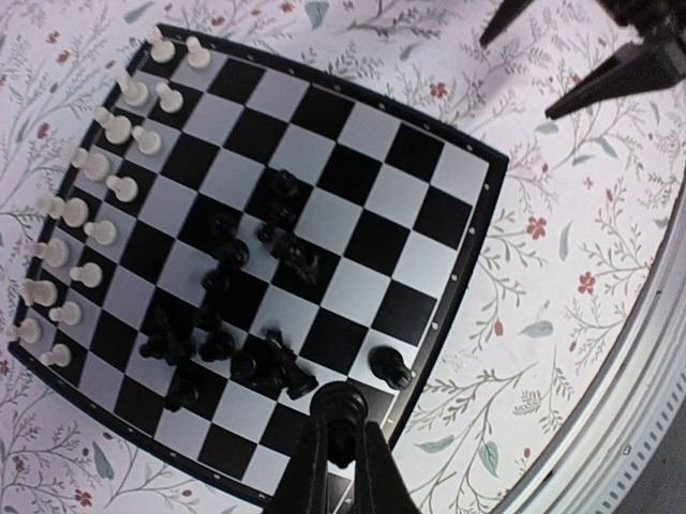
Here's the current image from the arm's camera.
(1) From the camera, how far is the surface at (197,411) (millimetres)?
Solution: 199mm
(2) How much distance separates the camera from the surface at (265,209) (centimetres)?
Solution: 21.2cm
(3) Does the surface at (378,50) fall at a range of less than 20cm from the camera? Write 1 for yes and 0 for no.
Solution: 0
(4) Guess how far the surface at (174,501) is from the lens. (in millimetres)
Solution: 206mm
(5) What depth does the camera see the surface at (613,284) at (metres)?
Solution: 0.238m
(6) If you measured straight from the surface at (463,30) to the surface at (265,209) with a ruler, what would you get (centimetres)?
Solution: 21.8cm
